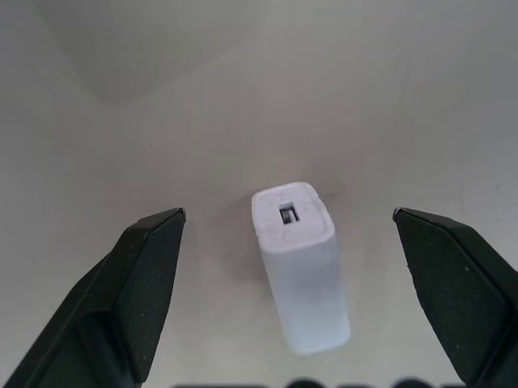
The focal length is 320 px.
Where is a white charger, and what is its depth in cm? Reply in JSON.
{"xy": [297, 263], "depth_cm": 8.5}
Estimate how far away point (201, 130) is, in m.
0.10
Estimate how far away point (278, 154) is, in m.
0.11
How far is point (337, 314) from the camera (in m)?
0.09
